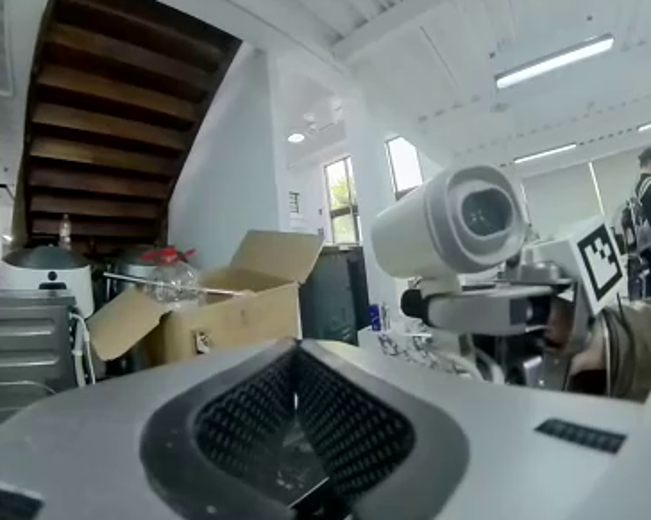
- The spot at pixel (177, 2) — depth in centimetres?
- 93.3 cm
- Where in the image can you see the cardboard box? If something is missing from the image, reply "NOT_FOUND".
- (202, 313)
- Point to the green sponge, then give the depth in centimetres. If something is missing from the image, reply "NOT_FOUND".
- NOT_FOUND
